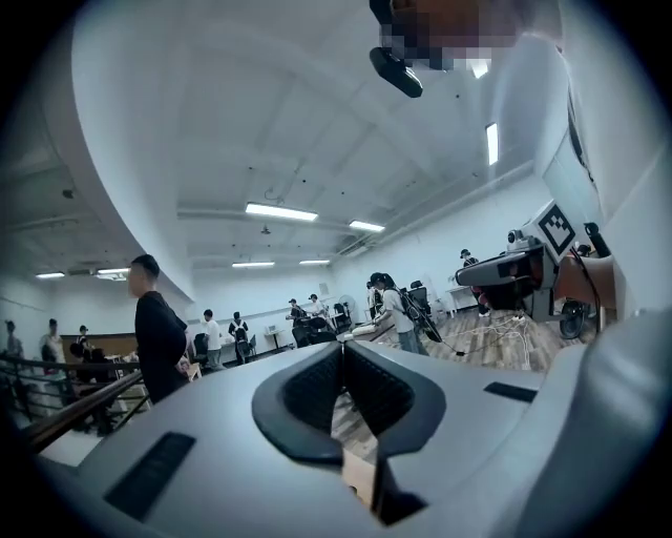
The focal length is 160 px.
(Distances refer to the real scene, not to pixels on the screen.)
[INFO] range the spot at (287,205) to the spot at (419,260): 4.08 m
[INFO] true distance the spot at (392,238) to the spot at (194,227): 5.63 m
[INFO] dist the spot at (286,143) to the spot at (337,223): 2.86 m
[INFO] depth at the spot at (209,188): 2.17 m
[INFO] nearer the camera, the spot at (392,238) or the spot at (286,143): The spot at (286,143)
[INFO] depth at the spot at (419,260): 4.61 m
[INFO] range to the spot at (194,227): 2.75 m
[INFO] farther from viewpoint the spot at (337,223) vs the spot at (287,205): The spot at (337,223)
